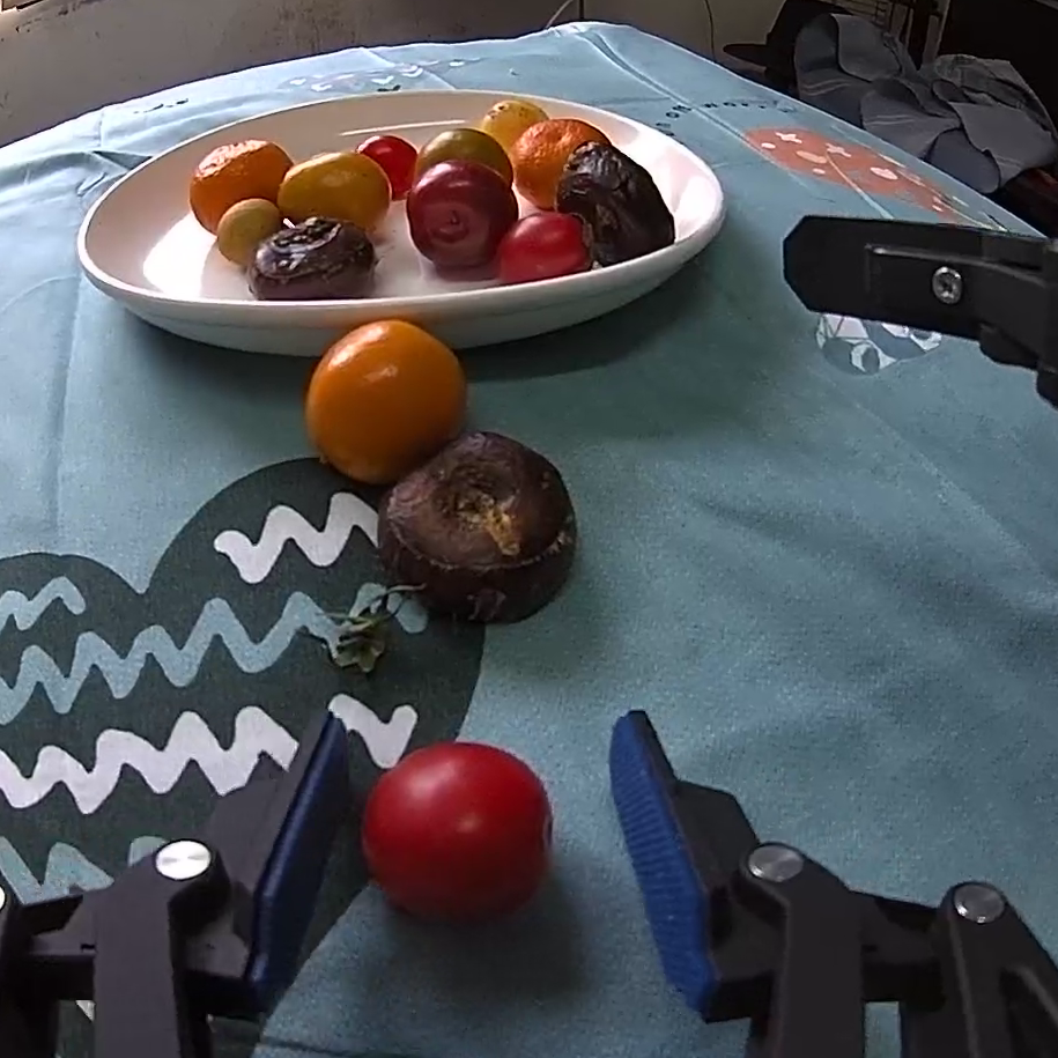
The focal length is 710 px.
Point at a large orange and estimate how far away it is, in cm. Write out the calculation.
Position in the image: (383, 408)
Edges: (317, 448), (450, 350)
Apparent span = √((450 - 317)² + (448 - 350)²) = 165 px
Actual span ≈ 3.9 cm
Depth = focal length · actual span / apparent span = 710 · 3.9 / 165 = 16.8 cm
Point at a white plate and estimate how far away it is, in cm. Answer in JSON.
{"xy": [145, 252], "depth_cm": 25.0}
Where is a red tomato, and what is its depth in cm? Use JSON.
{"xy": [453, 826], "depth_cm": 9.9}
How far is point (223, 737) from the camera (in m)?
0.13
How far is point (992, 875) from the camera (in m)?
0.10
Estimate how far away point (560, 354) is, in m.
0.21
